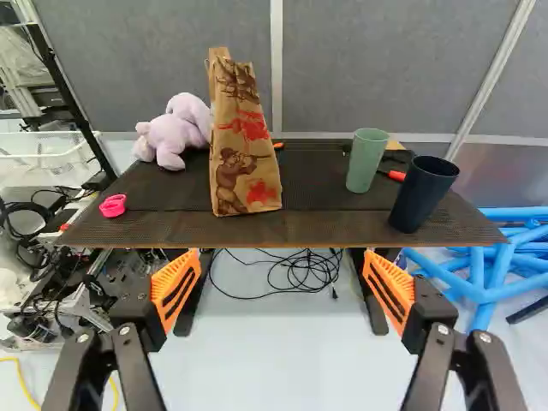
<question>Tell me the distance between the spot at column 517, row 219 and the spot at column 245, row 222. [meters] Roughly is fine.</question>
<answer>1.62 meters.</answer>
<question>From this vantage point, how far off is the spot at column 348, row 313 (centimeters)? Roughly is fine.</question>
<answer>99 centimeters.</answer>
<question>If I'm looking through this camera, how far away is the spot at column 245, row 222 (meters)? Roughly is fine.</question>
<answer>0.53 meters.</answer>
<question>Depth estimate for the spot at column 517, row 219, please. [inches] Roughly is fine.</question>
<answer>46 inches.</answer>
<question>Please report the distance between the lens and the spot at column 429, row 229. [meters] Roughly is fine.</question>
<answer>0.52 meters.</answer>
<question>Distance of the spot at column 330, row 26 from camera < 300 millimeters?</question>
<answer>No.</answer>
